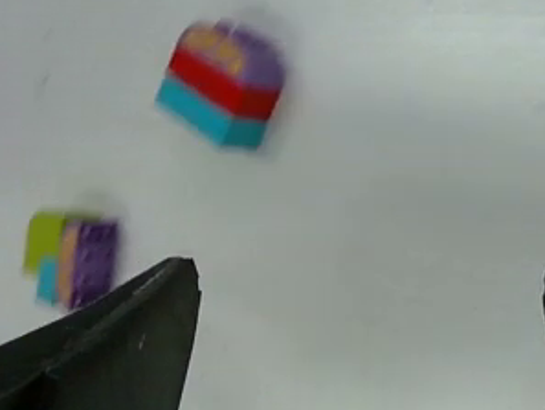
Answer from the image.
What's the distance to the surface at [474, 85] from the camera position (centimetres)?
35.0 cm

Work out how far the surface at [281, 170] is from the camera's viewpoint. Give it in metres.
0.429 m

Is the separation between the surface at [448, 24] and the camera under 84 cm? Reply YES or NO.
YES

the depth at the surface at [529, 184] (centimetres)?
33.2 cm

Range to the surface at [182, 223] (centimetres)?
48.2 cm

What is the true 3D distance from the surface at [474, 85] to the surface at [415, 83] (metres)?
0.033 m

